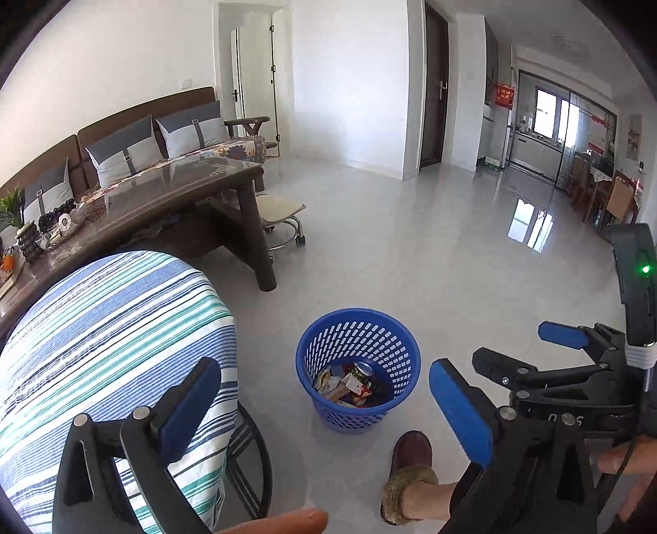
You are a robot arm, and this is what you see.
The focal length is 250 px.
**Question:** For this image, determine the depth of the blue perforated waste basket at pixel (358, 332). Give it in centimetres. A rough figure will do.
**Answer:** 60 cm

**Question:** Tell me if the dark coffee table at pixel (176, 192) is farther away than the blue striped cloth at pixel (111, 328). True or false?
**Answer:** true

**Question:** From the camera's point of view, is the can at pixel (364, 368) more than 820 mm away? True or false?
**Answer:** false

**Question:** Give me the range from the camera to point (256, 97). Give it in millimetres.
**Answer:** 2458 mm

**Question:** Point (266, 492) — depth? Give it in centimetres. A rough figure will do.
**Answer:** 44 cm

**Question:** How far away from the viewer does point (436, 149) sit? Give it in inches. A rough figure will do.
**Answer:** 99 in

